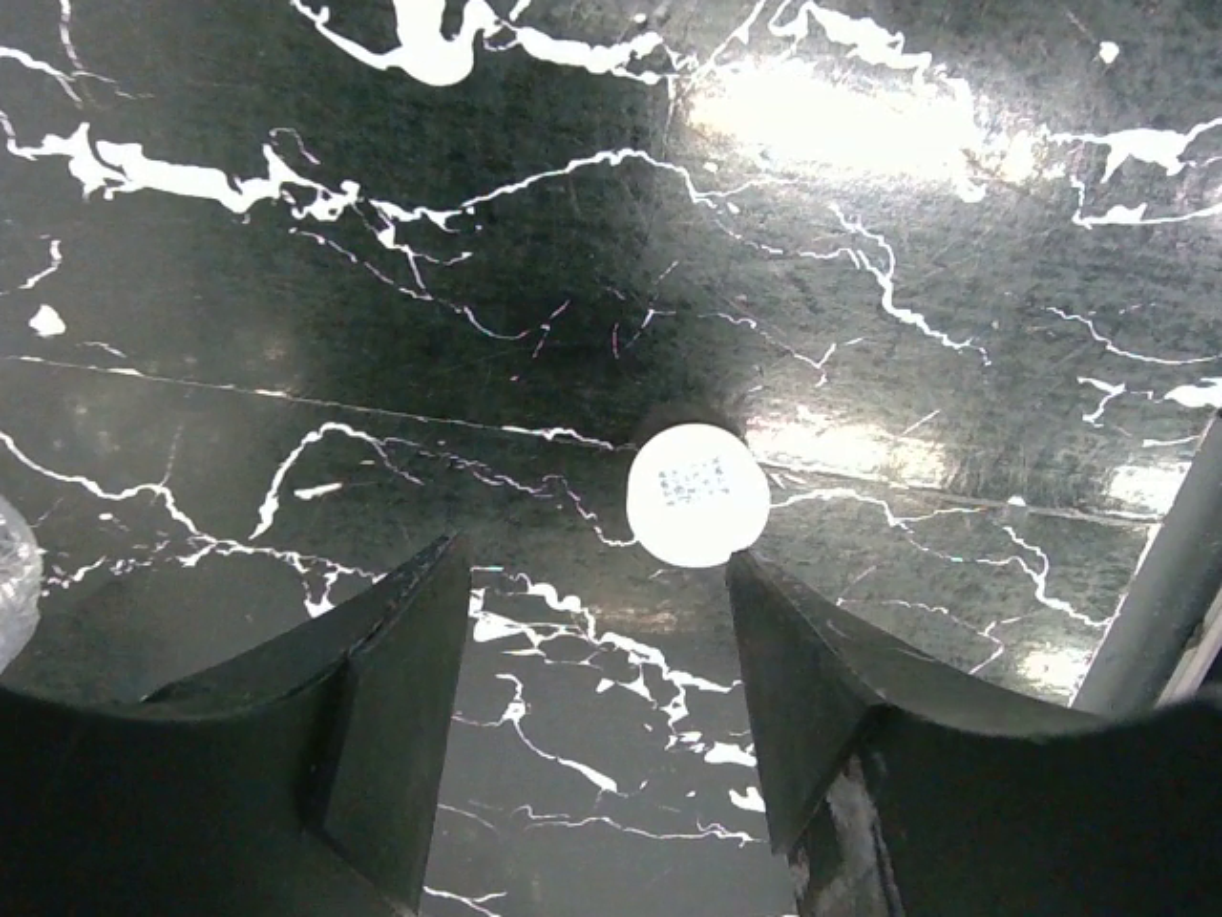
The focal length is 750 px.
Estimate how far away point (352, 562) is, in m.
0.180
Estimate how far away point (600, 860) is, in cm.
22.2
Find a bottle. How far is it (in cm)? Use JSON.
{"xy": [20, 549], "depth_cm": 17.6}
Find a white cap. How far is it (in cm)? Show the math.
Position in the image: (697, 488)
Edges: (627, 495), (768, 495)
Span in pixels = 768 − 627 = 141 px
Actual span ≈ 3.2 cm
Depth = focal length × actual span / span in pixels = 750 × 3.2 / 141 = 17.0 cm
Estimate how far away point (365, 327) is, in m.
0.157
